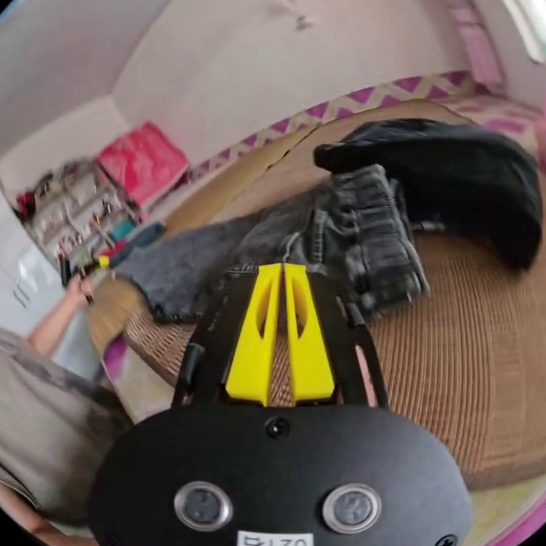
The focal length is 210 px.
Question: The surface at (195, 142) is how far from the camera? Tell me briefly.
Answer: I'd estimate 2.21 m.

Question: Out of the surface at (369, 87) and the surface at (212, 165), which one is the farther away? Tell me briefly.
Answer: The surface at (212, 165) lies farther out.

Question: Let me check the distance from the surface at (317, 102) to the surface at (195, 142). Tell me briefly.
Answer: Looks like 1.55 m.

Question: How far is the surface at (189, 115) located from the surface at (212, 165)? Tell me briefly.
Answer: 0.69 m or so.

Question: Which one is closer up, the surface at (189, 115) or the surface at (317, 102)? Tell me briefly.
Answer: The surface at (317, 102) is closer to the camera.

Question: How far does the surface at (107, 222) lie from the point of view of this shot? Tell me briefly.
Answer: 2.17 m.

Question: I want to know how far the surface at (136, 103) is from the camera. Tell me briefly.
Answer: Its depth is about 2.01 m.

